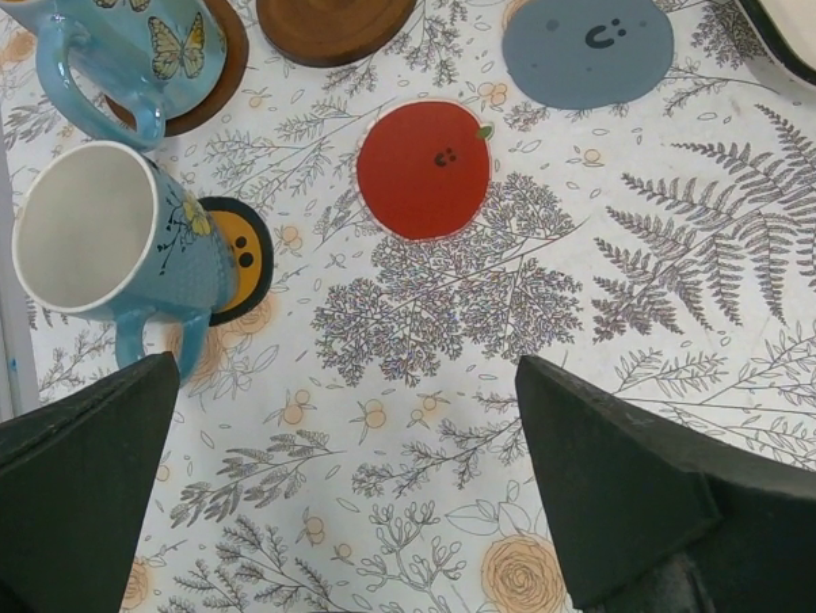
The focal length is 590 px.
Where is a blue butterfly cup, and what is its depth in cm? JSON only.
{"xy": [152, 240], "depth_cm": 25.0}
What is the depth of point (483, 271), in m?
0.314
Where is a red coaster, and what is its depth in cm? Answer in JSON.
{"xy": [423, 159], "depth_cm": 33.7}
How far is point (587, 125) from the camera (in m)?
0.315
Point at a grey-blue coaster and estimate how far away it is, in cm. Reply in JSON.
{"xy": [587, 42], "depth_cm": 32.4}
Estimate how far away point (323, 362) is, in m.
0.330
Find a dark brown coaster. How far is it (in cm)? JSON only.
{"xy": [335, 6], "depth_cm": 37.3}
